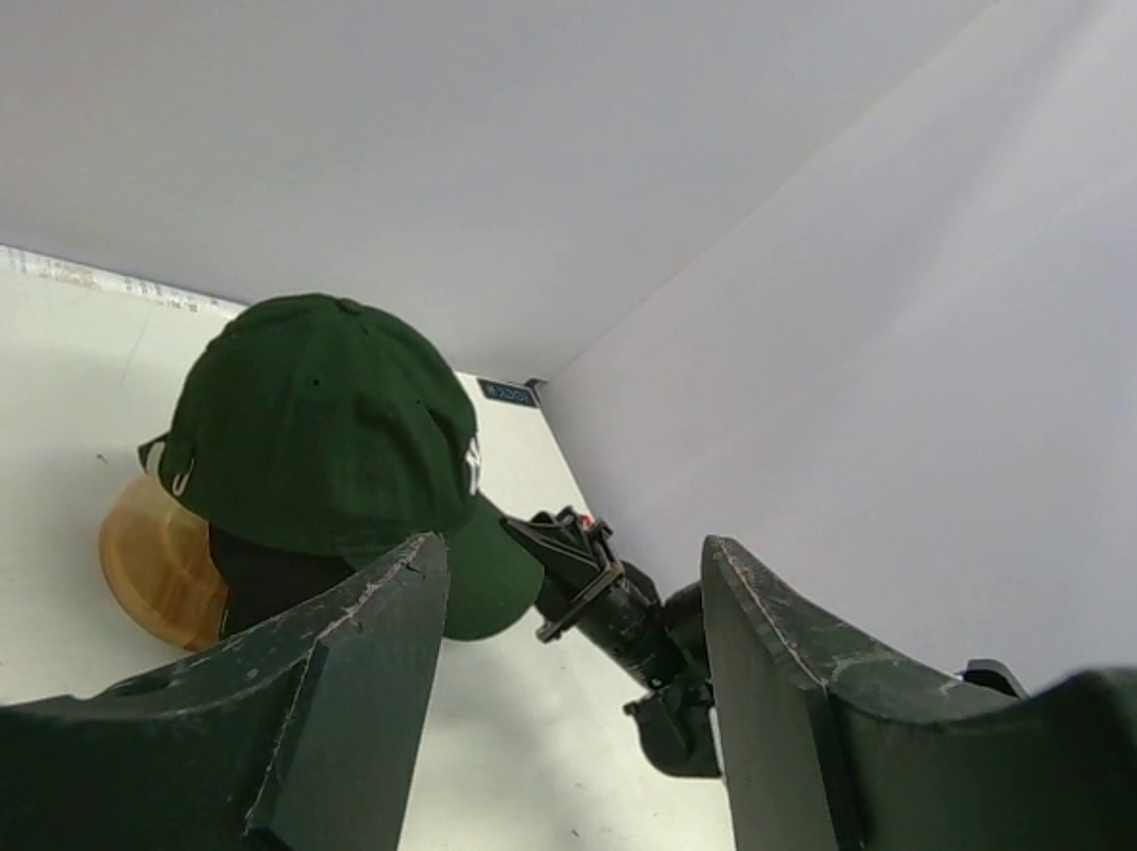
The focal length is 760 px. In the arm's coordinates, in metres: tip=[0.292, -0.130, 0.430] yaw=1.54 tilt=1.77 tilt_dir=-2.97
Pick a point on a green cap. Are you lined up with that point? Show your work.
Green cap: pixel (321, 439)
Spot straight below the gripper: below the image
Error right in the image ≈ -0.020 m
Error up in the image ≈ 0.224 m
Image right, in the arm's axes = (cos(yaw), sin(yaw)) = (cos(1.54), sin(1.54)) = (0.031, 1.000)
Image up, in the arm's axes = (-sin(yaw), cos(yaw)) = (-1.000, 0.031)
Move = error right × image right + error up × image up = -0.020 × (0.031, 1.000) + 0.224 × (-1.000, 0.031) = (-0.225, -0.013) m
Target = tip + move = (0.292, -0.130) + (-0.225, -0.013) = (0.067, -0.143) m
Length of the move = √((-0.225)² + (-0.013)²) = 0.225 m
Lined up (within 0.02 m)? 0.225 ≥ 0.02, so no
